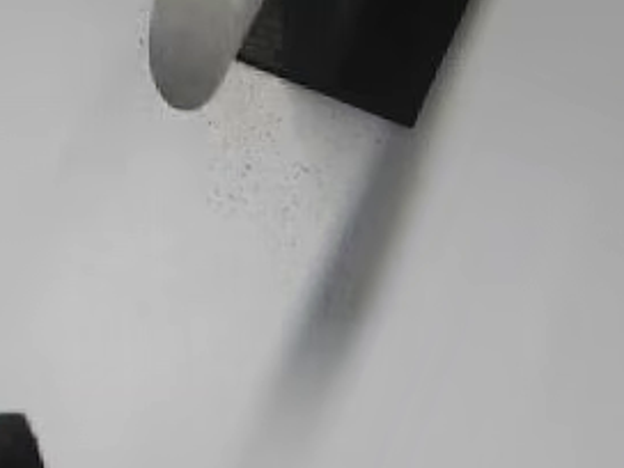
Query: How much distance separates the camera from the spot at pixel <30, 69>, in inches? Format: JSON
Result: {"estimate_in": 15.2}
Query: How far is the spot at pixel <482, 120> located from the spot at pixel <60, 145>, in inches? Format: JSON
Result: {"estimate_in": 5.6}
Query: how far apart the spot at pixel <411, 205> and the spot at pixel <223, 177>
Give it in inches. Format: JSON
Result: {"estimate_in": 2.5}
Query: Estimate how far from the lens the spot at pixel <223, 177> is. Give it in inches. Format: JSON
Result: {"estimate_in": 14.7}
